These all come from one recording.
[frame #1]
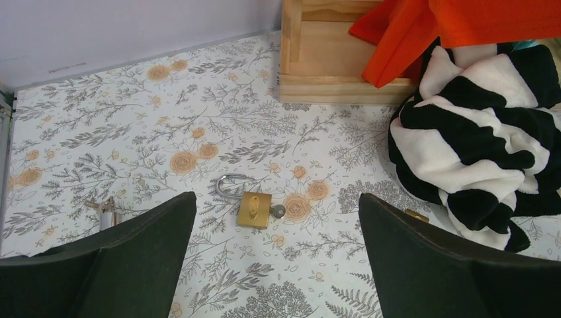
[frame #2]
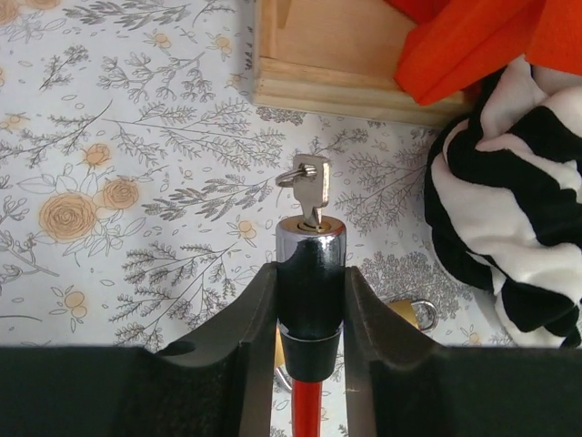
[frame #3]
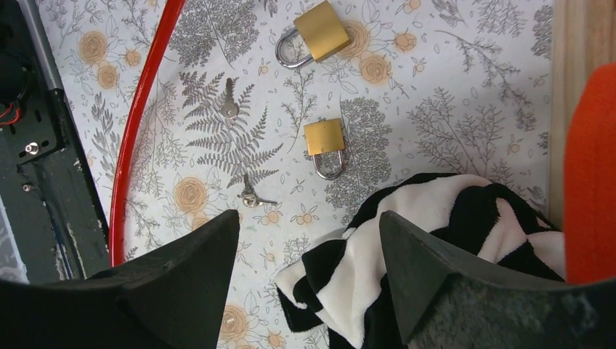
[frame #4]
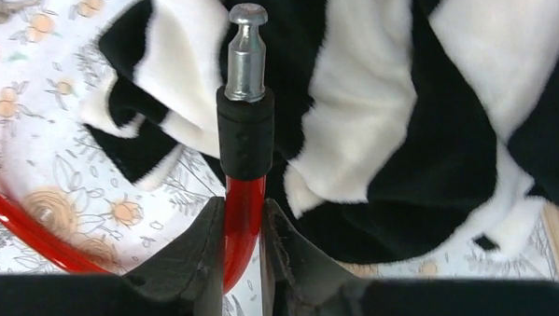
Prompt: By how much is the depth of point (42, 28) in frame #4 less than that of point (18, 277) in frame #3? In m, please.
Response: 0.143 m

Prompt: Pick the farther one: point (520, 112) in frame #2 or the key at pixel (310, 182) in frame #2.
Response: point (520, 112) in frame #2

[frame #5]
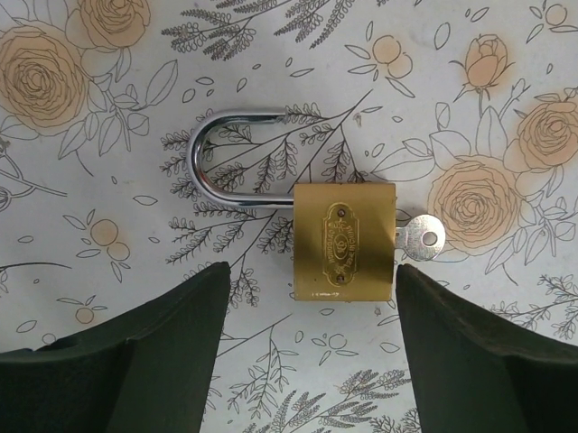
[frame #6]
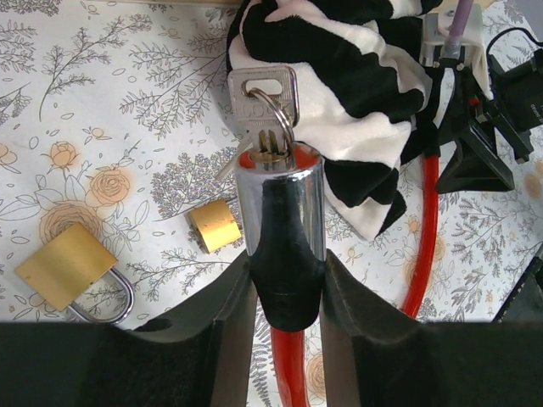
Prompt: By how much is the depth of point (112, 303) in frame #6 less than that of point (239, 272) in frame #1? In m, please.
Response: 0.082 m

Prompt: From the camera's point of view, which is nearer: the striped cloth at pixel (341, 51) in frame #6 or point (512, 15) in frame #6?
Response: the striped cloth at pixel (341, 51) in frame #6

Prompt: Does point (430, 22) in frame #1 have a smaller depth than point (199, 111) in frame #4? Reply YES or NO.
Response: NO

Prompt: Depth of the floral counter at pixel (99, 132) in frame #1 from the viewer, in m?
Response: 0.451 m

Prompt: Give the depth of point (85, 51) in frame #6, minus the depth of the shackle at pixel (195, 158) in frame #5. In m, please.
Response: 0.143 m

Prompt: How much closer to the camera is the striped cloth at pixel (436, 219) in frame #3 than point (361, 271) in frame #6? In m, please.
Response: 0.129 m

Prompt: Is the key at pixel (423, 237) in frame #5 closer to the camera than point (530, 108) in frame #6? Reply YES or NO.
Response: YES

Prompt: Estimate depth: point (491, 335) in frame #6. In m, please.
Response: 0.032 m

